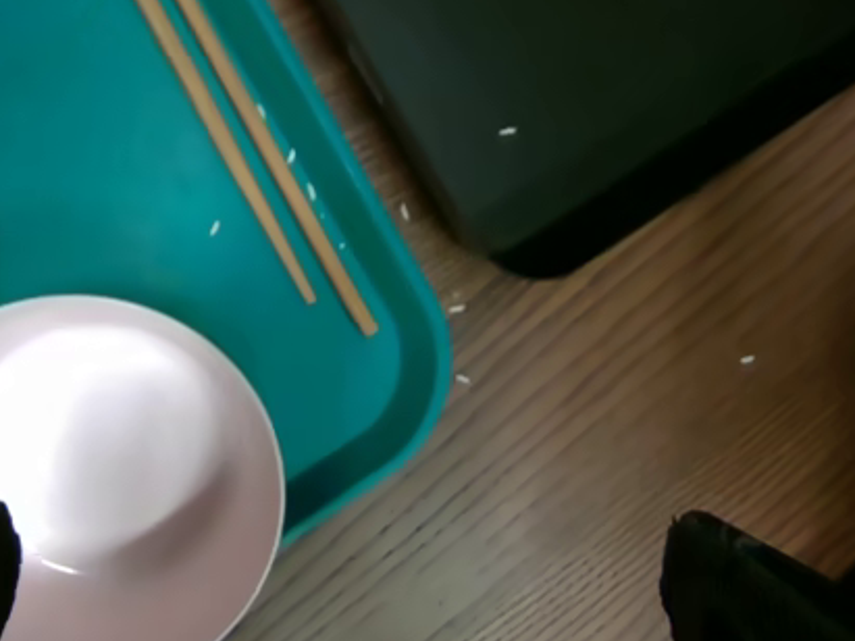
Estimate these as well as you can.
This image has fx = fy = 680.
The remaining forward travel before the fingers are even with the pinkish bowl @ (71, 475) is 0.112 m.
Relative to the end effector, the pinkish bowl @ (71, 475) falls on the left.
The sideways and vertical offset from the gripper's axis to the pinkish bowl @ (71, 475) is 0.093 m left and 0.086 m down.
